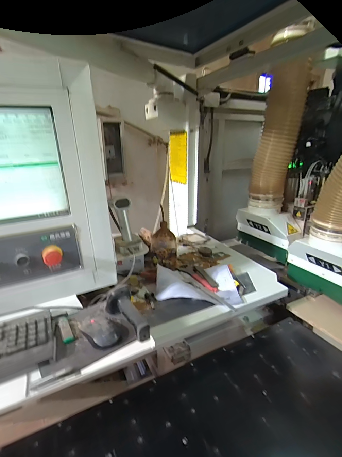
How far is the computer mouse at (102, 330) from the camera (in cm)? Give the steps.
Edges: (81, 332), (119, 332)
Physical size: about 8.9 cm
Size in the image = 119 - 81 = 38 px
Focal length: about 250 px
Depth = focal length * physical size / size in the image = 250 * 8.9 / 38 = 58.6 cm
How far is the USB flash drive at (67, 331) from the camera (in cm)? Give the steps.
Edges: (60, 317), (69, 343)
Physical size: about 6.5 cm
Size in the image = sqrt((69 - 60)^2 + (343 - 317)^2) = 28 px
Depth = focal length * physical size / size in the image = 250 * 6.5 / 28 = 58.0 cm
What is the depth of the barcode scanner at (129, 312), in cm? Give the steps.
Edges: (114, 288), (143, 341)
Physical size: about 14.1 cm
Size in the image = sqrt((143 - 114)^2 + (341 - 288)^2) = 60 px
Depth = focal length * physical size / size in the image = 250 * 14.1 / 60 = 58.8 cm
